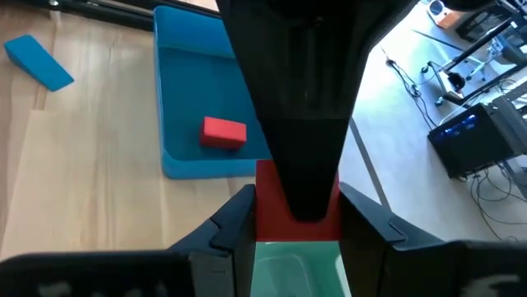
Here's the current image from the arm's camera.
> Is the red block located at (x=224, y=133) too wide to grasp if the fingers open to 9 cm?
No
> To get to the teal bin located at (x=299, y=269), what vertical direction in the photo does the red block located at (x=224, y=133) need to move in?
Down
